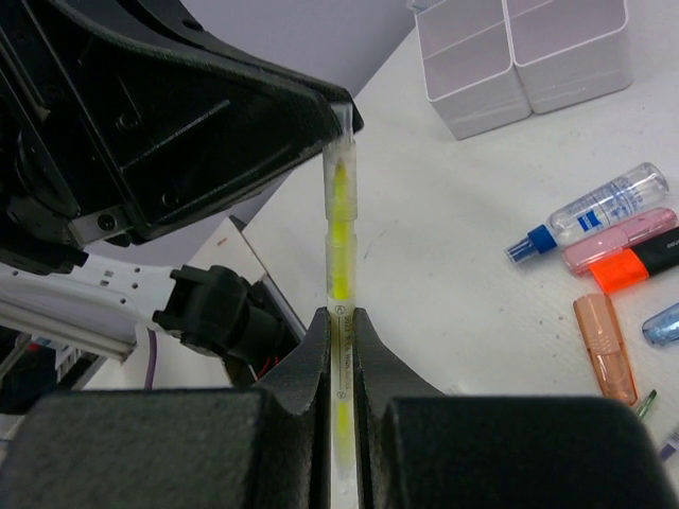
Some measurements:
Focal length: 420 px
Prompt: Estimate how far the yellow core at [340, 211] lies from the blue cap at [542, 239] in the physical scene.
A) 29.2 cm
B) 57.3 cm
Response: A)

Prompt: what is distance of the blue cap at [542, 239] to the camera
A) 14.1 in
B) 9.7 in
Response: A)

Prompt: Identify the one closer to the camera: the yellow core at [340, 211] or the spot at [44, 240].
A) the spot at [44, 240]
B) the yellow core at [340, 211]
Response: B)

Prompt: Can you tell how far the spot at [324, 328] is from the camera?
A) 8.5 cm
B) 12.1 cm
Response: B)

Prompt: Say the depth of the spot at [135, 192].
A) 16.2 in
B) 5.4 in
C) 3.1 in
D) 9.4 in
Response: B)

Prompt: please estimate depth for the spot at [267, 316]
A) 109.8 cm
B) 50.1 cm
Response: B)

